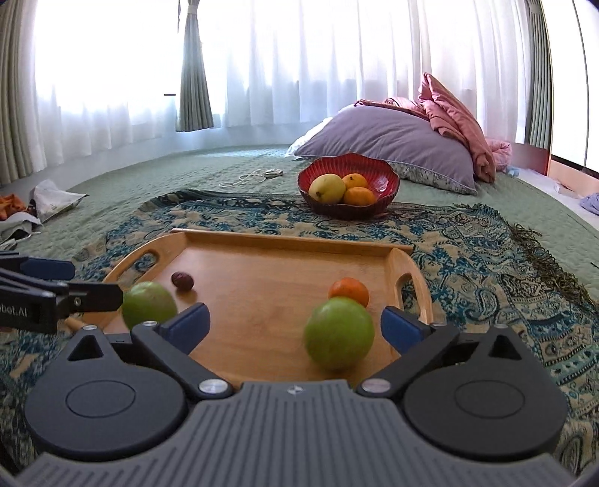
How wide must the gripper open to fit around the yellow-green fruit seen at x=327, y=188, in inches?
The span of the yellow-green fruit seen at x=327, y=188 from edge to edge is 2.6 in.
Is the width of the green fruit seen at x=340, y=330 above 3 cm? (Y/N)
Y.
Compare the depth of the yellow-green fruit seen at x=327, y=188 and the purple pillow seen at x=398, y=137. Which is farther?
Of the pair the yellow-green fruit seen at x=327, y=188 and the purple pillow seen at x=398, y=137, the one farther out is the purple pillow.
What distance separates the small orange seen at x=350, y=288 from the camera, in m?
In this image, the depth of the small orange seen at x=350, y=288 is roughly 0.264 m.
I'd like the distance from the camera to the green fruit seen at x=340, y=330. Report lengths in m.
The distance between the lens and the green fruit seen at x=340, y=330 is 0.193 m.
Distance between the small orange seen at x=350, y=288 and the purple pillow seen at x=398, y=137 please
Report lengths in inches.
The small orange seen at x=350, y=288 and the purple pillow seen at x=398, y=137 sit about 30.3 in from each other.
